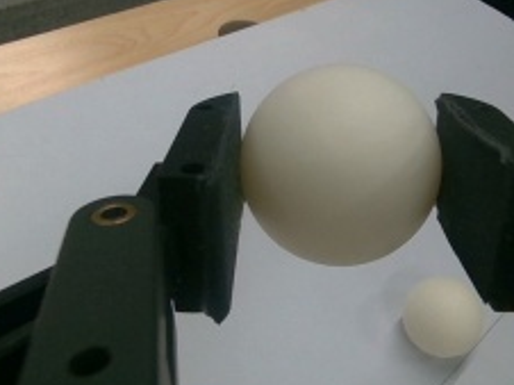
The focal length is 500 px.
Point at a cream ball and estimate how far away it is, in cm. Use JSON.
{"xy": [442, 320], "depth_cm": 23.7}
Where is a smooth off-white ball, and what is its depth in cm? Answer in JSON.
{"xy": [342, 149], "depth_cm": 9.9}
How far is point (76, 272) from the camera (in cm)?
6.5
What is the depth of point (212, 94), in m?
0.368
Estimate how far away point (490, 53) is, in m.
0.475
